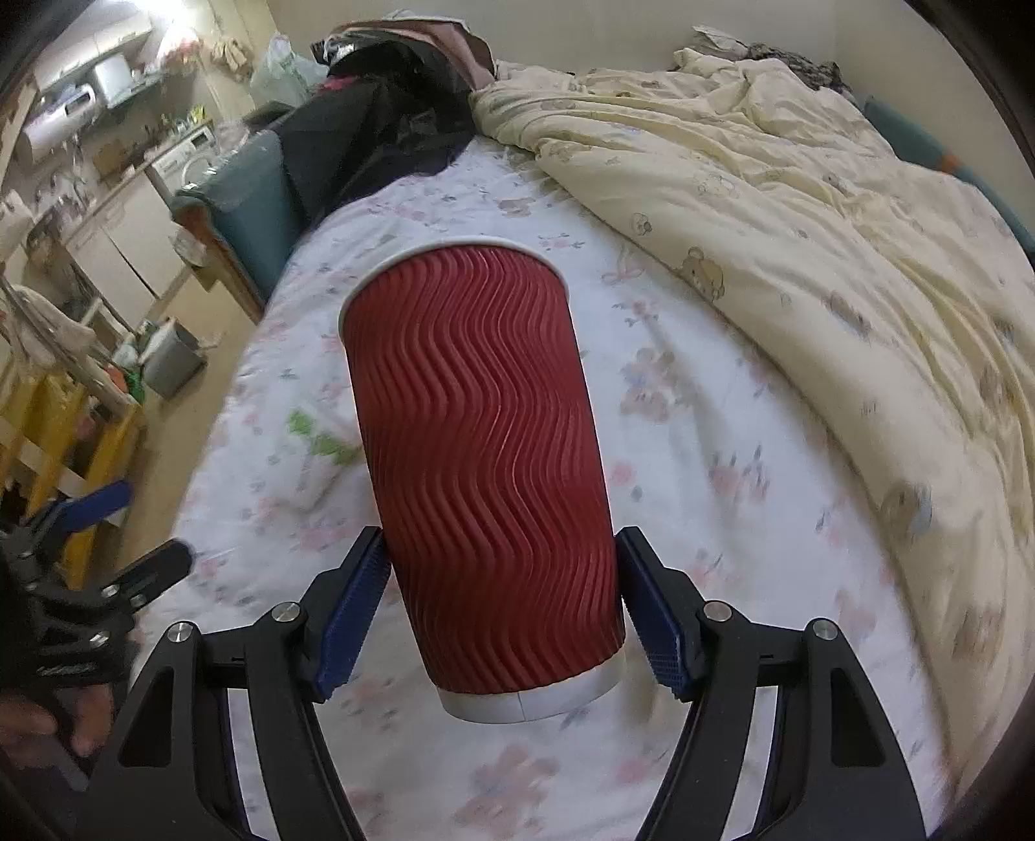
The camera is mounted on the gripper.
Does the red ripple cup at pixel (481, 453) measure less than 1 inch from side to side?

no

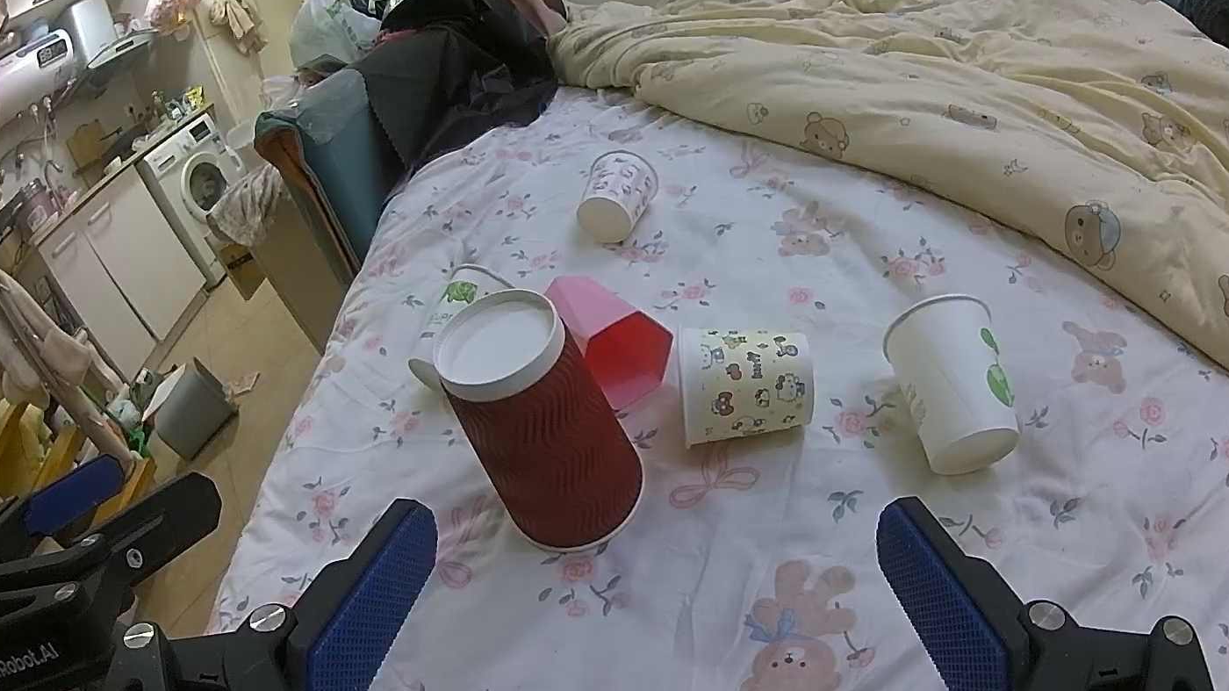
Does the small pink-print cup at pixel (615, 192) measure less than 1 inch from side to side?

no

